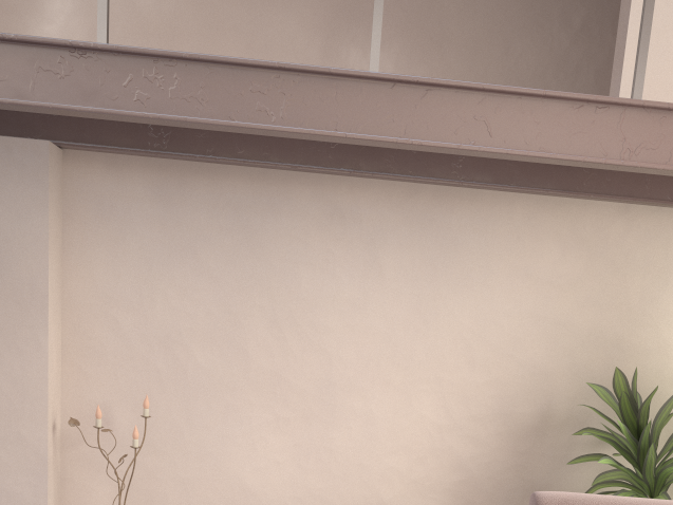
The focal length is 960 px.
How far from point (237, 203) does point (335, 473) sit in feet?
3.78

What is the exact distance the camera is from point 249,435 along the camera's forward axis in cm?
403

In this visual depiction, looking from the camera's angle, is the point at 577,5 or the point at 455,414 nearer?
the point at 455,414

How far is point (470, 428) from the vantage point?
13.3 ft

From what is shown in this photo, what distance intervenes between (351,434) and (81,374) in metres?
1.14

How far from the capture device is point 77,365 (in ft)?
13.3

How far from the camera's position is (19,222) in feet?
12.8

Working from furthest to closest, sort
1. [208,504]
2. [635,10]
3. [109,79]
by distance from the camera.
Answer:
1. [635,10]
2. [208,504]
3. [109,79]

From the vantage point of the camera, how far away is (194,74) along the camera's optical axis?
3430 mm

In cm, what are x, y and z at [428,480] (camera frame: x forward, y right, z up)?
(402, 39, -93)

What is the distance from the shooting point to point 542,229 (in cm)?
411

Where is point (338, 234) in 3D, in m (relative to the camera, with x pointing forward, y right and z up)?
(4.10, 0.01, 0.07)

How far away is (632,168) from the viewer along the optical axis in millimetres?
3414

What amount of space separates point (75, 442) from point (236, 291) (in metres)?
0.92

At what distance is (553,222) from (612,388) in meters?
0.72

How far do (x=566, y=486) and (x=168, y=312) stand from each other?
6.00 feet

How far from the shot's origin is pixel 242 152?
13.5ft

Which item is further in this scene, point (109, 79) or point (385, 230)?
point (385, 230)

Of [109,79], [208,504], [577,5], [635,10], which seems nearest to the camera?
[109,79]

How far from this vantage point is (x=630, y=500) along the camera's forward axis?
10.3 ft

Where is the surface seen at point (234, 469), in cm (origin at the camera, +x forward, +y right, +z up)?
(402, -44, -88)

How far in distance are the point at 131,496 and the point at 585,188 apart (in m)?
2.26

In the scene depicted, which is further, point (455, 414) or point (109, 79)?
point (455, 414)
